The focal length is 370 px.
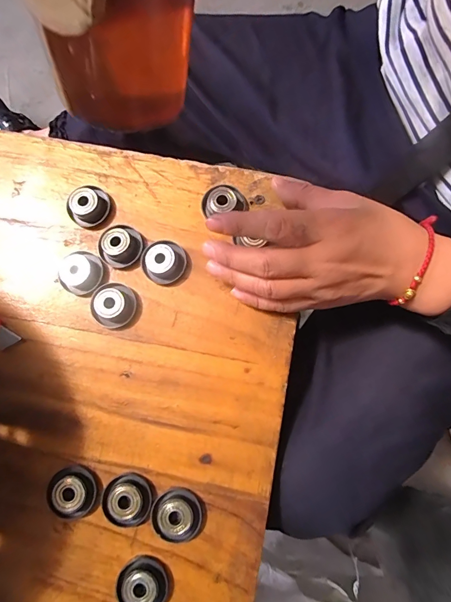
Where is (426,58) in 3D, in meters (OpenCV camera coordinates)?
(0.177, -0.214, 0.314)

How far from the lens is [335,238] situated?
0.219 m

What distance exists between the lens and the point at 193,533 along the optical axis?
24.4 centimetres

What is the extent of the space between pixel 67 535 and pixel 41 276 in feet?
0.597

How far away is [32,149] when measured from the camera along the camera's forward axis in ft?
0.981

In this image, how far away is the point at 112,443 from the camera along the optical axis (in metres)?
0.260

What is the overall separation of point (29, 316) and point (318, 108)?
1.309 ft

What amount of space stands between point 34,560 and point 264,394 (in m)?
0.188

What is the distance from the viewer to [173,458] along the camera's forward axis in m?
0.255

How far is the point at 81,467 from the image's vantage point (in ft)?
0.845

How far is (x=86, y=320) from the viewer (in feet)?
0.902

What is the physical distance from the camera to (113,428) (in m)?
0.262

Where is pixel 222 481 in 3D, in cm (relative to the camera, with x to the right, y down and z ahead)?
(-0.2, 12.4, 25.3)

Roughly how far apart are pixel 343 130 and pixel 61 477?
1.483 ft

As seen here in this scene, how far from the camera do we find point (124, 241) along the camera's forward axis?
26.7cm

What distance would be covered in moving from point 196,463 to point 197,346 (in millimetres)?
80

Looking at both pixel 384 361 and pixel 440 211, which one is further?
pixel 440 211

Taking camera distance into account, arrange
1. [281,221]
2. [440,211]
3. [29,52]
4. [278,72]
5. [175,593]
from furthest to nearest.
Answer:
[29,52]
[278,72]
[440,211]
[175,593]
[281,221]

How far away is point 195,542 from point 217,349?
0.422ft

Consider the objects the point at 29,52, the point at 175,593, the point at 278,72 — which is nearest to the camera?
the point at 175,593

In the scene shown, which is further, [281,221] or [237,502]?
[237,502]

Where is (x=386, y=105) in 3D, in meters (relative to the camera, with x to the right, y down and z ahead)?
(0.188, -0.228, 0.417)

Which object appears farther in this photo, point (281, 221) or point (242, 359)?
point (242, 359)
